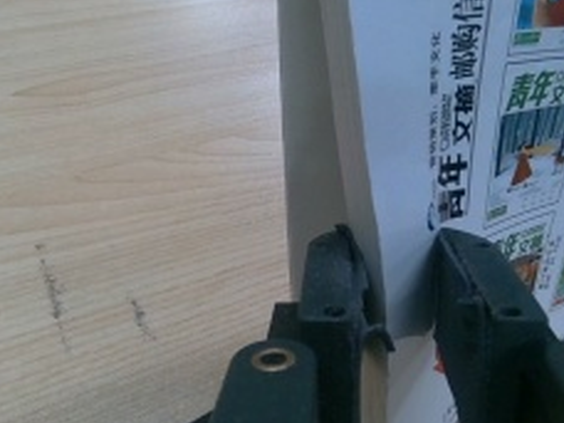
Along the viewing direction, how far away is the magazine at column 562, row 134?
Approx. 11.2 centimeters.

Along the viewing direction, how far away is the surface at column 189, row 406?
Approx. 14.8 centimeters.

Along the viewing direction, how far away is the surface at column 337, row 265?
Approx. 8.8 centimeters.

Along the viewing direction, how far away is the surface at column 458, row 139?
Approx. 9.4 centimeters.

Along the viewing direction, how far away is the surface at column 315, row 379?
Approx. 6.5 centimeters.

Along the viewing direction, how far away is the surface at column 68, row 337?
Approx. 16.0 centimeters.

